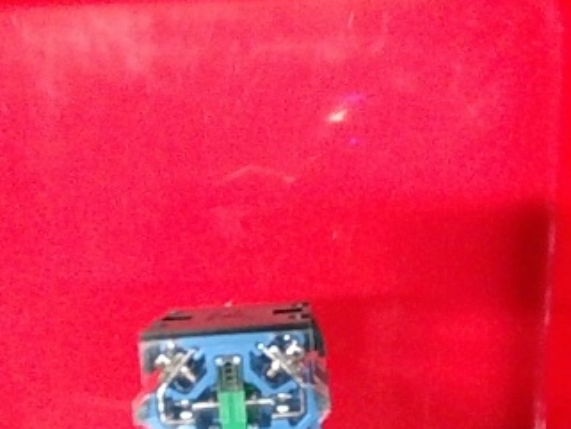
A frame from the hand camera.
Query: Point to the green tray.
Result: I can't see the green tray here.
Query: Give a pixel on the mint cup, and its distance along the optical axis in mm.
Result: I can't answer that: there isn't a mint cup in the photo.
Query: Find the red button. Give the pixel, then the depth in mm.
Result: I can't answer that: there isn't a red button in the photo.
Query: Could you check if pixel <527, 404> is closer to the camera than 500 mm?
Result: yes
